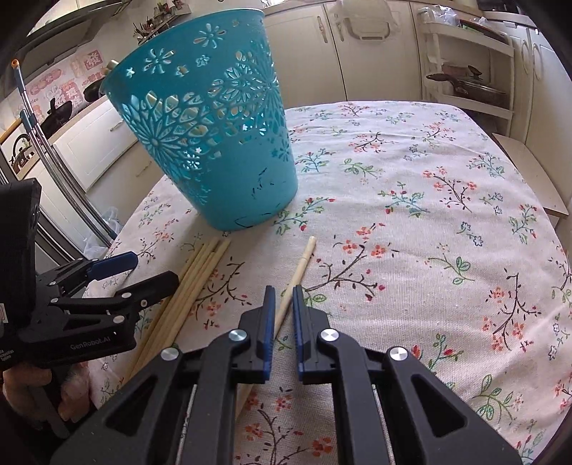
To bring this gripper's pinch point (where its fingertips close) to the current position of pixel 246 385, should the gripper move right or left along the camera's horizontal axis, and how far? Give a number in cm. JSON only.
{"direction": "left", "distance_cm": 2.3}

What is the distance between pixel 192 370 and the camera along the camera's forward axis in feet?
0.210

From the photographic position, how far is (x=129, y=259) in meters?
0.185

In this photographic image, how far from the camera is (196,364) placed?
6.7cm

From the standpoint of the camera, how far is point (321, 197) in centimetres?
18.2

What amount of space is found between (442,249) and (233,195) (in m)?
0.150

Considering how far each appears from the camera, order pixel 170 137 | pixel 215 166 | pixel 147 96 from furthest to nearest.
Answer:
pixel 215 166 > pixel 170 137 > pixel 147 96

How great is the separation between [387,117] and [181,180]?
273 millimetres

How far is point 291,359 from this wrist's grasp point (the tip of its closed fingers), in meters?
0.037

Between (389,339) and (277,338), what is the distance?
6.2cm

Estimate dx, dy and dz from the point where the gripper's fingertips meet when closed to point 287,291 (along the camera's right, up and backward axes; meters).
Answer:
(0.000, 0.005, -0.004)

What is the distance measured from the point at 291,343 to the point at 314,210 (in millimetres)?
104

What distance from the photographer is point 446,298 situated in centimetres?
9.7

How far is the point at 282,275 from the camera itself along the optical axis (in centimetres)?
14.4

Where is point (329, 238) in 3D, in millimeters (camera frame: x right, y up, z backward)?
(30, 1, -153)

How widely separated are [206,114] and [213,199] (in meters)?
0.066

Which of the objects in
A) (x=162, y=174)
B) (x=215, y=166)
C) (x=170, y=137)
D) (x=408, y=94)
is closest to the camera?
(x=170, y=137)

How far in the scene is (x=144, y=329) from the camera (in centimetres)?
14.0

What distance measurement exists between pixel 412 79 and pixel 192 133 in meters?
1.032

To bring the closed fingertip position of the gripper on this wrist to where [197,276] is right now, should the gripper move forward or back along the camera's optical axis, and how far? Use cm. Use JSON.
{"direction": "forward", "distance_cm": 2.8}

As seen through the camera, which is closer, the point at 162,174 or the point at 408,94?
the point at 408,94

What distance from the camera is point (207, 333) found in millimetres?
128

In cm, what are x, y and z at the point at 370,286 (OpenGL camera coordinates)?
(4.9, -2.7, -12.1)

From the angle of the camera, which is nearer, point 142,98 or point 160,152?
point 142,98

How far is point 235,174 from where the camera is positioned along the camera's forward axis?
14.1cm

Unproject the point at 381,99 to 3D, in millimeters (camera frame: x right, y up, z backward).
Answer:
(441, 643, -795)

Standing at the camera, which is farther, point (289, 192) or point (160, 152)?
point (289, 192)
